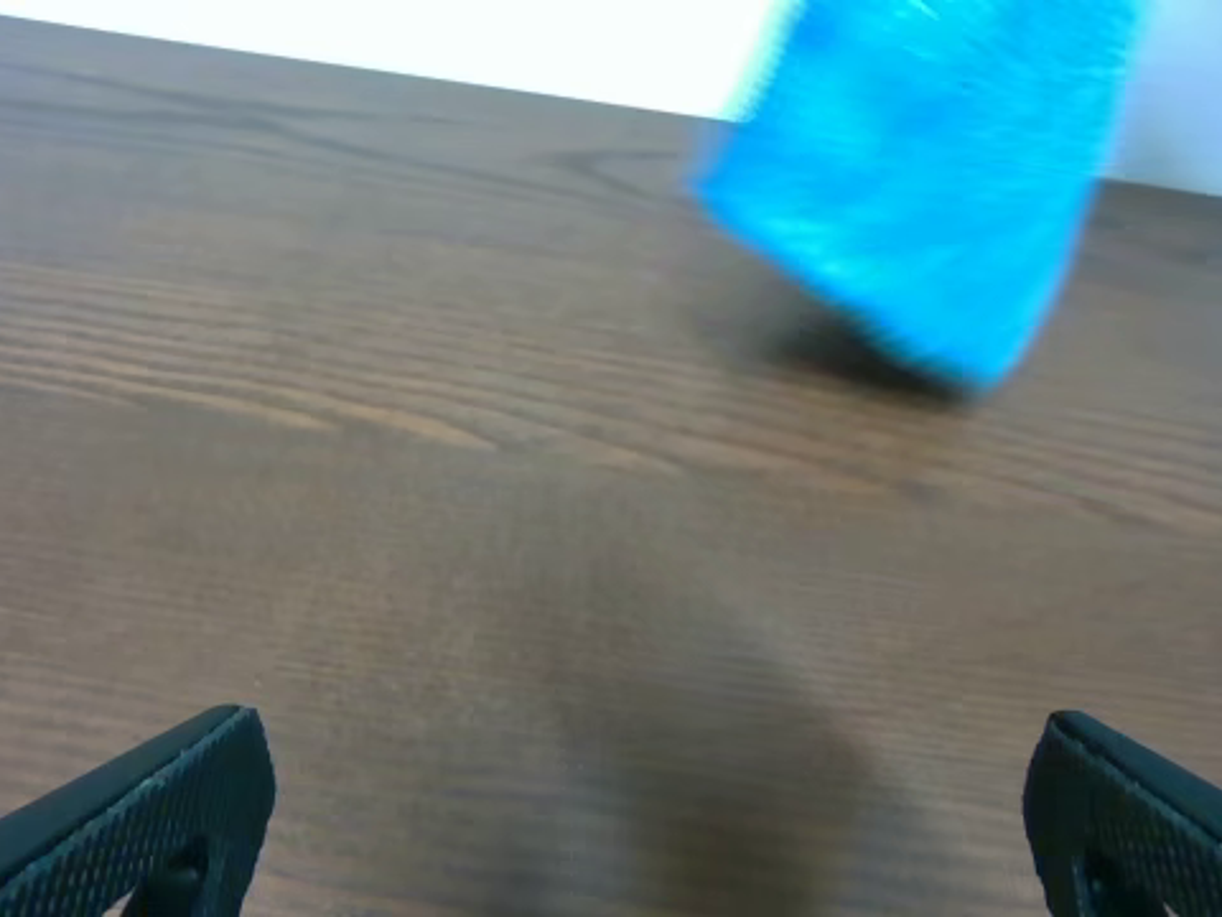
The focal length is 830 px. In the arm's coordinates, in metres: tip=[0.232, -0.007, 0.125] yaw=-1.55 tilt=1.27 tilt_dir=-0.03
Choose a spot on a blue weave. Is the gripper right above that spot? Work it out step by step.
Blue weave: at (899, 177)
Where the gripper would land: below the picture
Gap right in the picture ≈ 0.097 m
Gap up in the picture ≈ 0.235 m
Picture right, in the arm's axes = (cos(yaw), sin(yaw)) = (cos(-1.55), sin(-1.55)) = (0.021, -1.000)
Picture up, in the arm's axes = (-sin(yaw), cos(yaw)) = (1.000, 0.021)
Move = gap right × picture right + gap up × picture up = 0.097 × (0.021, -1.000) + 0.235 × (1.000, 0.021) = (0.237, -0.092) m
Target = tip + move = (0.232, -0.007) + (0.237, -0.092) = (0.469, -0.099) m
Distance to move = √(0.237² + (-0.092)²) = 0.254 m
Lined up (within 0.02 m)? 0.254 ≥ 0.02, so no
